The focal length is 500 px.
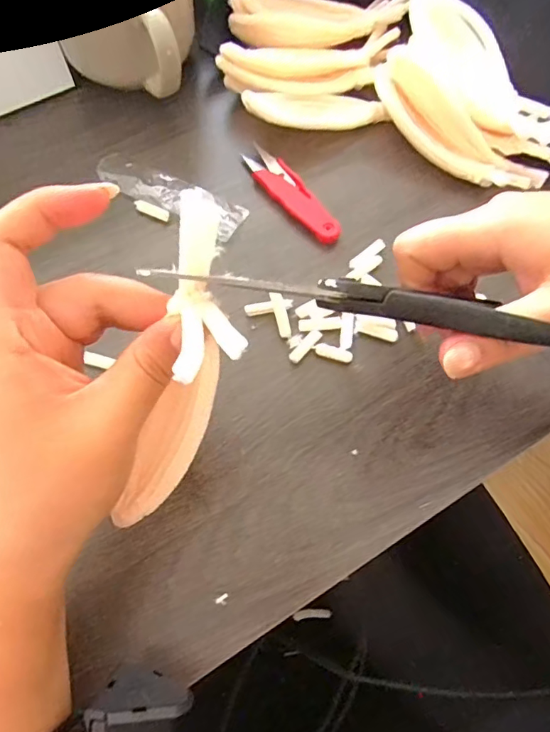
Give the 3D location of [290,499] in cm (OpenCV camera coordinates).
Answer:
(0.9, 7.6, 28.3)

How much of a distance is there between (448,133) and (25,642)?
1.306 ft

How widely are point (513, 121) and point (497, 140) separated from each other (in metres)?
0.017

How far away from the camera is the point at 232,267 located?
0.343 m

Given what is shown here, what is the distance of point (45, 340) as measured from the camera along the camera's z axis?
0.178 metres

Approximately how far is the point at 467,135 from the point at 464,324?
0.230 m

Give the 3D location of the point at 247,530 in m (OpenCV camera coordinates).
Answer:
(-0.015, 0.091, 0.275)

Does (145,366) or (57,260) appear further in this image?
(57,260)

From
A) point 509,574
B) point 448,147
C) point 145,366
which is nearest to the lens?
point 145,366

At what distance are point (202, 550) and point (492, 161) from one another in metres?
0.331

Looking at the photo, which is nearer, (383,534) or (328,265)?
(383,534)

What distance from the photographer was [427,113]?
1.223 feet

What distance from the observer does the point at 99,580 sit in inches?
10.35

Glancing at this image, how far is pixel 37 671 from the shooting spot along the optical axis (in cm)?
18.6

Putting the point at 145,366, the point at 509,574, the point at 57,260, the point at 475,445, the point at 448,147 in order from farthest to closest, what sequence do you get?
the point at 509,574, the point at 448,147, the point at 57,260, the point at 475,445, the point at 145,366

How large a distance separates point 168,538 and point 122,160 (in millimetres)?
277

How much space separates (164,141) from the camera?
38.7 cm

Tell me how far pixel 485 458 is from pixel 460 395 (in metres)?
0.040

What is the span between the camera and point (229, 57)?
1.253 ft

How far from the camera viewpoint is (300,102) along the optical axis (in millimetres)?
390

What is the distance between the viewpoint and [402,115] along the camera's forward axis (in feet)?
1.245

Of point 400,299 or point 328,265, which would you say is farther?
point 328,265

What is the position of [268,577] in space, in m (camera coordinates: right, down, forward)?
(-0.003, 0.113, 0.265)
